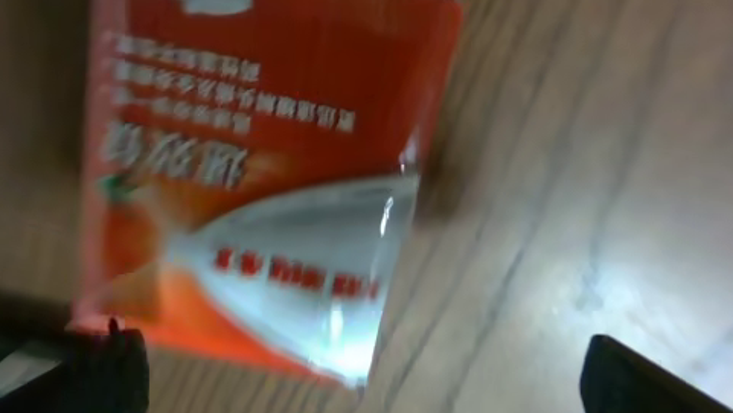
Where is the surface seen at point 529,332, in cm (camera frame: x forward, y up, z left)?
(13.8, -3.5, -4.5)

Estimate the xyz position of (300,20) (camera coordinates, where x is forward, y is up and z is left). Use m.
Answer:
(0.087, 0.033, 0.012)

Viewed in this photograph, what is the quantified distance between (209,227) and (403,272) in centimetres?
5.6

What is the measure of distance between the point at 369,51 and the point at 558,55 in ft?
0.176

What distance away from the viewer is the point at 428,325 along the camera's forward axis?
13.8cm

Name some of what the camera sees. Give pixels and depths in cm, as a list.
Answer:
- orange-red packet (262, 150): 9.3 cm

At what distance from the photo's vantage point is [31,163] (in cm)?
13.1

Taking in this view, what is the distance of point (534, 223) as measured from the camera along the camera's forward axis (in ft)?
0.421

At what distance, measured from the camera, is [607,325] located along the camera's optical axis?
5.34 inches

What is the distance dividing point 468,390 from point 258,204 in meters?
0.088

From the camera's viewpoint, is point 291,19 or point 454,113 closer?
point 291,19

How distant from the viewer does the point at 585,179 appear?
0.124 metres

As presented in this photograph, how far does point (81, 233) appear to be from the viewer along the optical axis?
0.446 feet

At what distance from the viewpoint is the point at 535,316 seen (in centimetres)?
13.6

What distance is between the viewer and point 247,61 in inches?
3.49

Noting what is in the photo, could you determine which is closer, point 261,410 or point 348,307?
point 348,307

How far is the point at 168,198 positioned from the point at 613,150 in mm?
104

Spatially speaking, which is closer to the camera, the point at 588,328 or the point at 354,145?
the point at 354,145
